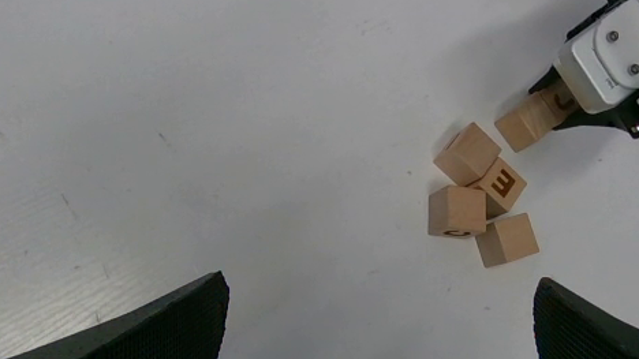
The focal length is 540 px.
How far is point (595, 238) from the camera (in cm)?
44.1
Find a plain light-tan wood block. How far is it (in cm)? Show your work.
Location: (507, 240)
Edge pixels: (480, 249), (533, 231)
Size in pixels = √((533 - 480)² + (249 - 231)²) = 56 px
Physical size ≈ 4.0 cm
Distance = focal length · physical size / size in pixels = 540 · 4.0 / 56 = 38.6 cm
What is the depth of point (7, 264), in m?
0.277
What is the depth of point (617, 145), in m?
0.473
